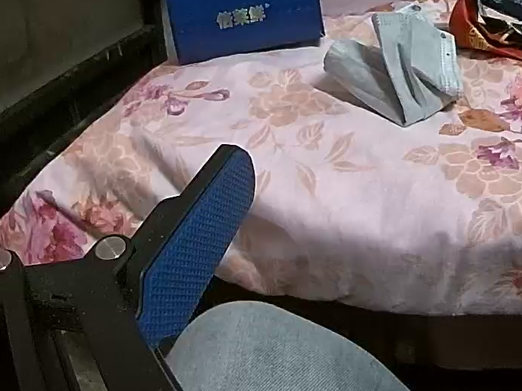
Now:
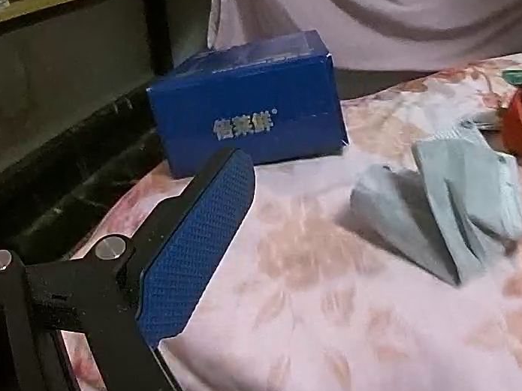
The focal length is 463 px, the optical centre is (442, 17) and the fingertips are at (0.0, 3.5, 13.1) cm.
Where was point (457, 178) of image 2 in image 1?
[406, 42]
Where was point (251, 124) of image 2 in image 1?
[248, 16]
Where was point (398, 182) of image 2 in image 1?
[362, 49]
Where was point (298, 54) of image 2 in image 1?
out of view
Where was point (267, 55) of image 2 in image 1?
out of view
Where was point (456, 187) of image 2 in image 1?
[405, 48]
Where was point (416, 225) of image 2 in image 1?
[374, 80]
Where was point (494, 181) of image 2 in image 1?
[436, 49]
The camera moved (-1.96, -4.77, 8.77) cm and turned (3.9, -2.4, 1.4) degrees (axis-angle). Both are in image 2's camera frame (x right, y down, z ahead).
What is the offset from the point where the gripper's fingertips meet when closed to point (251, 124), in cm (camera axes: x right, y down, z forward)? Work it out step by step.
In image 1: (248, 16)
Lens distortion: too large to triangulate
Depth by eye ~ 30.9 cm
Right of the camera ~ -13.8 cm
Down from the camera ~ 7.8 cm
From the fingertips = (right, down, depth) - fingertips = (-13.8, 7.8, 30.9) - (0.0, 3.5, 13.1) = (-13.8, 4.3, 17.8) cm
Between the fingers? no
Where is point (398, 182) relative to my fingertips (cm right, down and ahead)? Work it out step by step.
In image 1: (362, 49)
Lens distortion: too large to triangulate
Depth by eye ~ 25.6 cm
Right of the camera ~ -2.6 cm
Down from the camera ~ 9.6 cm
From the fingertips = (right, down, depth) - fingertips = (-2.6, 9.6, 25.6) - (0.0, 3.5, 13.1) = (-2.6, 6.1, 12.5) cm
Between the fingers? no
